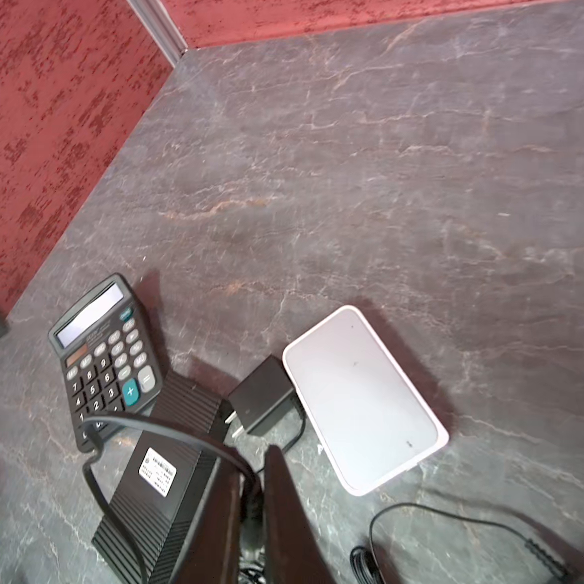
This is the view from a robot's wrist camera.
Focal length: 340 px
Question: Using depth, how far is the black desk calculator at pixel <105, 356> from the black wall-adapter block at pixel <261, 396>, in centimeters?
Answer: It comes to 19.7 cm.

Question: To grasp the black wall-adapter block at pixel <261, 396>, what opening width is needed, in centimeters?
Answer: I'd put it at 4.9 cm.

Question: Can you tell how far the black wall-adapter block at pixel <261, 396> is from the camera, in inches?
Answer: Roughly 10.2 in.

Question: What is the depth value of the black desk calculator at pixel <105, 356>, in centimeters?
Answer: Roughly 36.8 cm from the viewpoint.

